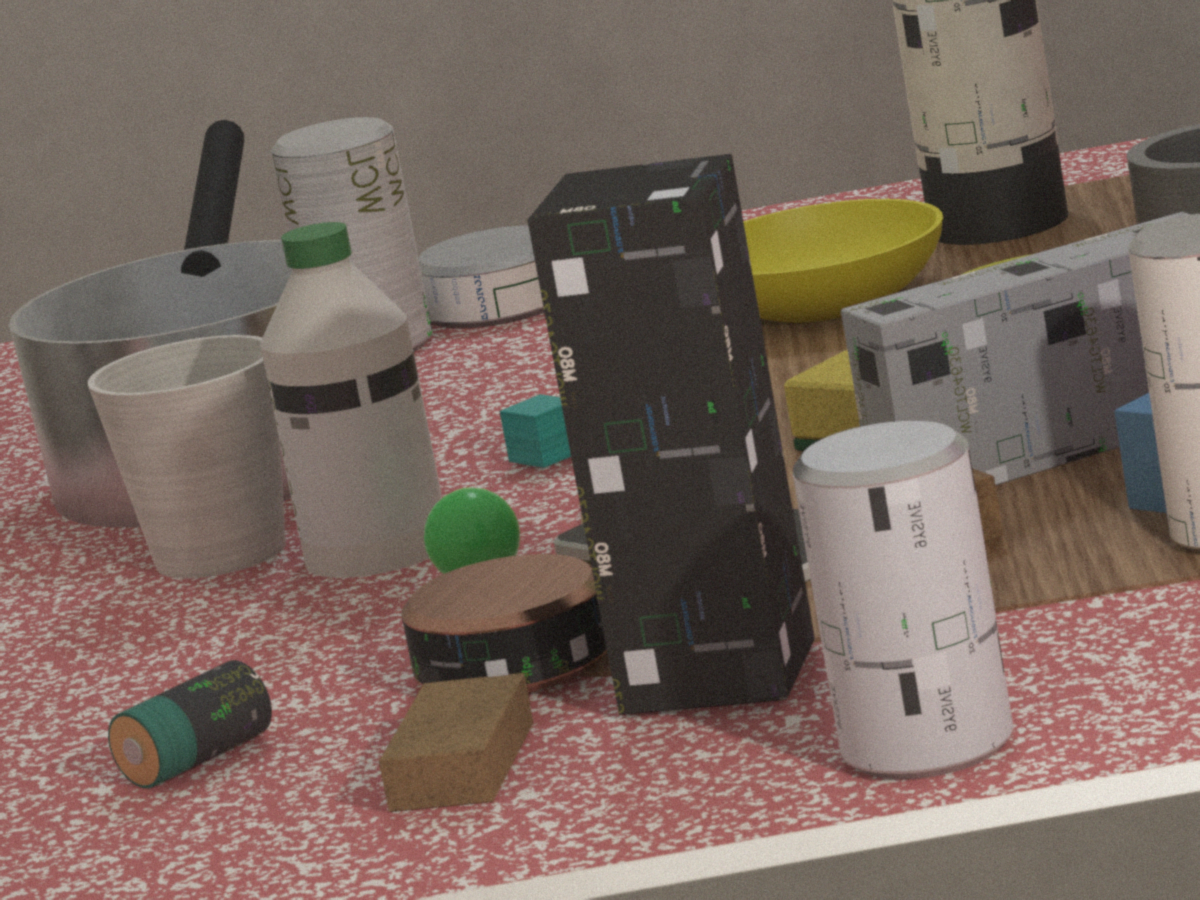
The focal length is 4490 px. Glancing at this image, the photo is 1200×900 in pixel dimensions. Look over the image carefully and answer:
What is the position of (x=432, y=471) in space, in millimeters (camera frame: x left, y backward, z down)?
(76, -2049, 10)

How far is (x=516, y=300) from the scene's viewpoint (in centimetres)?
241.7

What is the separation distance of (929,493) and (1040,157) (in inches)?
30.61

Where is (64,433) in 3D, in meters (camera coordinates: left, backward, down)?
(0.260, -2.181, -0.008)

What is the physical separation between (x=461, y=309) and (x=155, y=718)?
2.135ft

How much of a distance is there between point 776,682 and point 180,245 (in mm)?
3022

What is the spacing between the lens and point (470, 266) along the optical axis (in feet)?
7.922

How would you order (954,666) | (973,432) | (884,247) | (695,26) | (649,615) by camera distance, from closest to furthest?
(954,666) → (649,615) → (973,432) → (884,247) → (695,26)

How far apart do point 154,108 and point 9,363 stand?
2.189 meters

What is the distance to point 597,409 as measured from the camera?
1754mm

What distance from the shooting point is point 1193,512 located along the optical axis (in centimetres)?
184.7

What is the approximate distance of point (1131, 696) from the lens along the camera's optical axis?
1720 mm

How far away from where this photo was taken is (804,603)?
182.6cm

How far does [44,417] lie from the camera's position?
2192 millimetres

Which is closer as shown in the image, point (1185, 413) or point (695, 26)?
point (1185, 413)

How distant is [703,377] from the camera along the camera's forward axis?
1.741m
